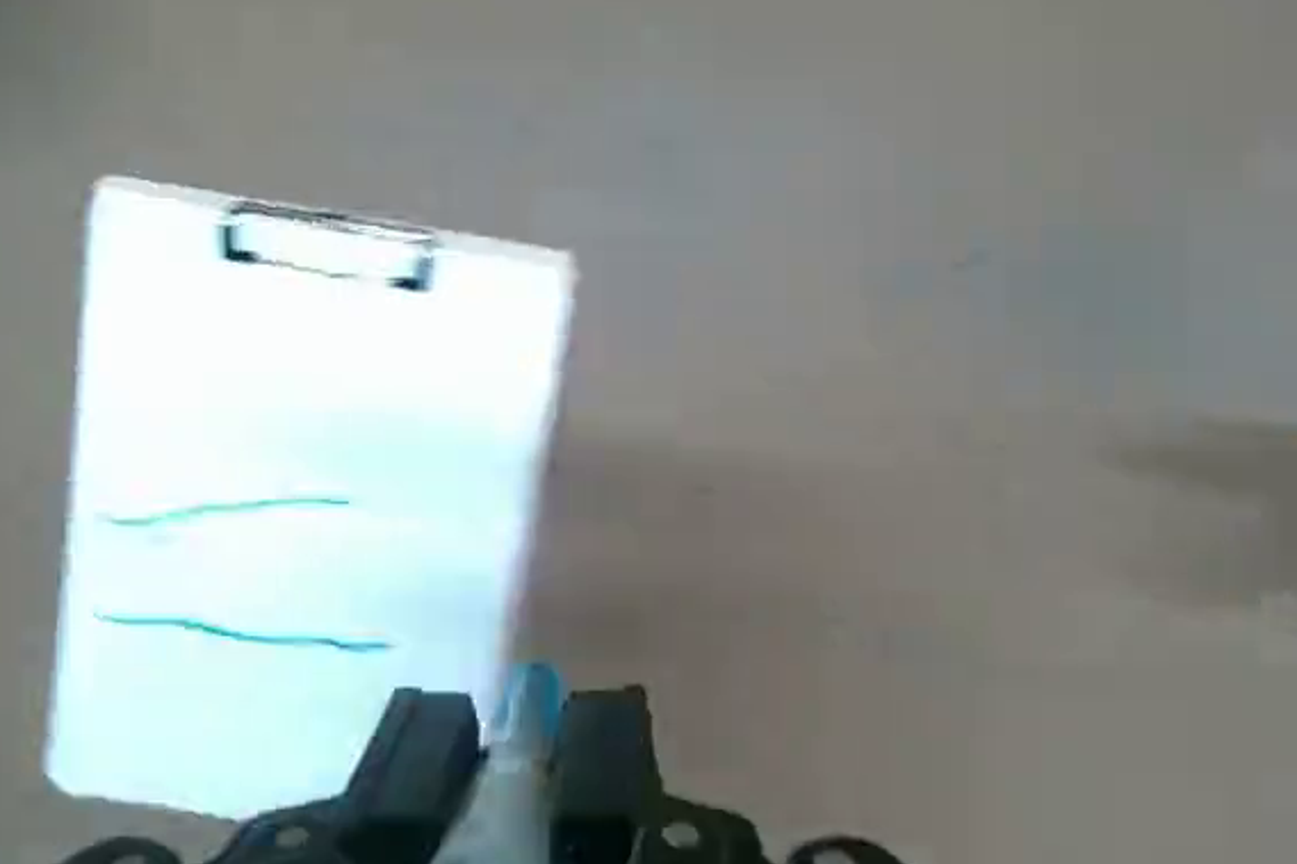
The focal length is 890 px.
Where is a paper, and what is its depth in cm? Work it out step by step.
Position in the image: (317, 488)
Endpoints: (72, 482), (529, 553)
Size in pixels = sqrt((529 - 72)**2 + (553 - 482)**2) = 462 px
Real size ~ 22.2 cm
Distance from the camera = focal length * real size / size in pixels = 890 * 22.2 / 462 = 42.8 cm
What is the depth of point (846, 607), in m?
0.43
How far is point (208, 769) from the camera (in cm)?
44.8
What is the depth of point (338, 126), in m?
0.39
